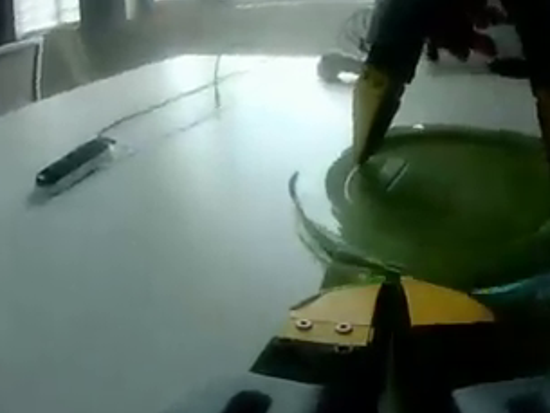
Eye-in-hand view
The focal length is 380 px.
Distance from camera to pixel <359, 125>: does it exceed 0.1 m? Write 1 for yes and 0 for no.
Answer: 1
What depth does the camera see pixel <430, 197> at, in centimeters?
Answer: I'd estimate 17.9 cm.
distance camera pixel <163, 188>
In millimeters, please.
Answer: Pixel <163, 188> sits about 384 mm away.
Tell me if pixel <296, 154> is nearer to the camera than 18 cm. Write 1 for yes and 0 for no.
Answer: 0
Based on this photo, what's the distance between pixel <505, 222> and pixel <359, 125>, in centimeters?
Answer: Around 10.4 cm.
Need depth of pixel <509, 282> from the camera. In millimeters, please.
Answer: Depth: 122 mm.
